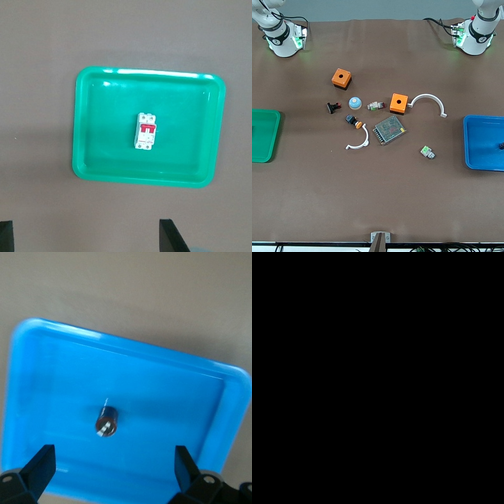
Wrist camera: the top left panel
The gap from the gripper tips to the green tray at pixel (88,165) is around 44.7 cm.
